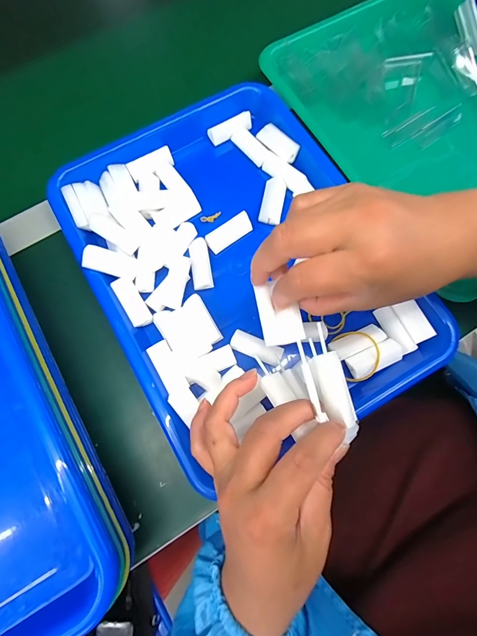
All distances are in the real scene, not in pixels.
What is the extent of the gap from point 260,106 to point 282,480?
1.133 feet

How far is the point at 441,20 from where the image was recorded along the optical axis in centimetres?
36.7

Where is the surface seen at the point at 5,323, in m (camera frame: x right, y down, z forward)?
(-0.167, 0.004, 0.232)

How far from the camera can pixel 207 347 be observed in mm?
279

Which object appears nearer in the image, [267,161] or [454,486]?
[454,486]

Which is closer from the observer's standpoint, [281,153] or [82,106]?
[281,153]

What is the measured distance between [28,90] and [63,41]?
23.9 centimetres

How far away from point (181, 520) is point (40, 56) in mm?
1721

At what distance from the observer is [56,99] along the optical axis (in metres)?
1.34

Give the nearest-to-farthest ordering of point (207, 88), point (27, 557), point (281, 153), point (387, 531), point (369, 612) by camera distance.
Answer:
1. point (369, 612)
2. point (27, 557)
3. point (387, 531)
4. point (281, 153)
5. point (207, 88)

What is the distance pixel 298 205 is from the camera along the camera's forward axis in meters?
0.19

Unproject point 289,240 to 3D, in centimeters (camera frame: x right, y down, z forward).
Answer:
(2.7, -4.1, 17.1)

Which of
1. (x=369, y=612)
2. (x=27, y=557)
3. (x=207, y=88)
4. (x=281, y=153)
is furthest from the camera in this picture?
(x=207, y=88)

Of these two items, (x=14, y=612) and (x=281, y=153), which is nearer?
(x=14, y=612)

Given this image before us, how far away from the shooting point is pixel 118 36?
1254 mm

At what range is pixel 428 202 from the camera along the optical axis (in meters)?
0.19

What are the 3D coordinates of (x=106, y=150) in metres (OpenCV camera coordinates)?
(-0.132, -0.167, 0.322)

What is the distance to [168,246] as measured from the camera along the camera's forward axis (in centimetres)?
30.6

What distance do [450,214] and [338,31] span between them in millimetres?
306

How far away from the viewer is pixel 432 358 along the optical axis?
0.27 meters

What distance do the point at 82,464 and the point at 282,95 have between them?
0.38 metres

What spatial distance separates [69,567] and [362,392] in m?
0.25

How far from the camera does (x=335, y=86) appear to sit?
0.34m
